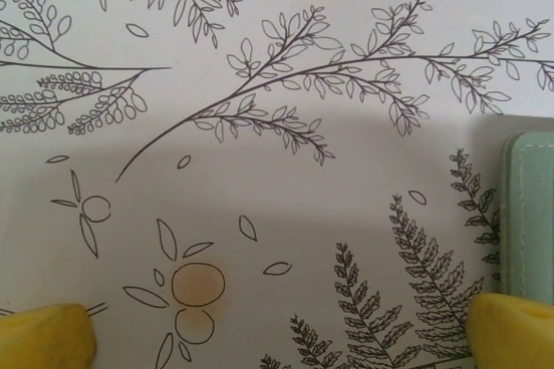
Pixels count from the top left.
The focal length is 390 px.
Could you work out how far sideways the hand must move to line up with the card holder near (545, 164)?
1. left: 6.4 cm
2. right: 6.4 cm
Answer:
2. right: 6.4 cm
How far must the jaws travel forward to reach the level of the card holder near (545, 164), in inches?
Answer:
0.6 in
